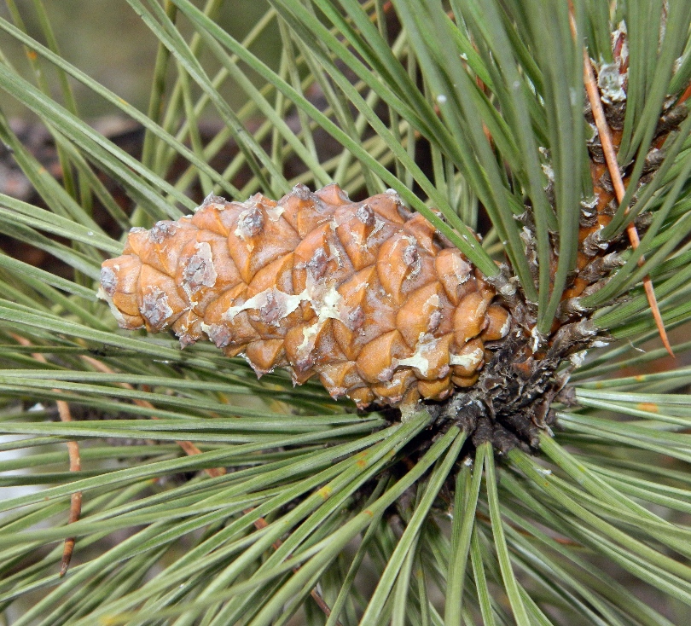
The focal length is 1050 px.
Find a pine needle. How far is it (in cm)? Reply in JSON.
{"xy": [617, 182], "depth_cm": 19.6}
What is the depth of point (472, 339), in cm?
21.8
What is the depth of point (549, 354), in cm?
21.9
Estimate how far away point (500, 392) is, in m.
0.23
